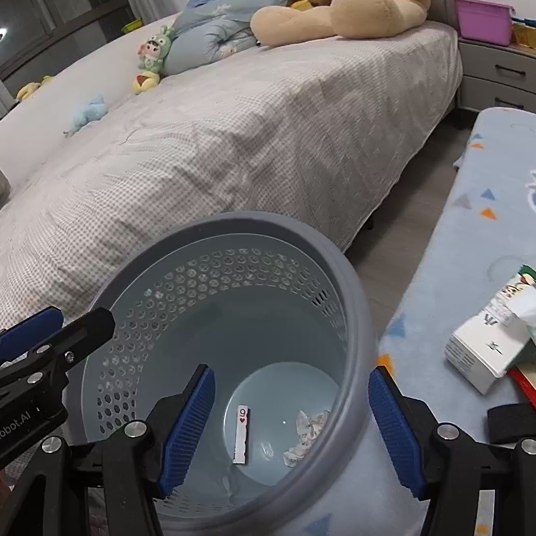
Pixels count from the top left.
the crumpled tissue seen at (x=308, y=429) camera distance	35.0 cm
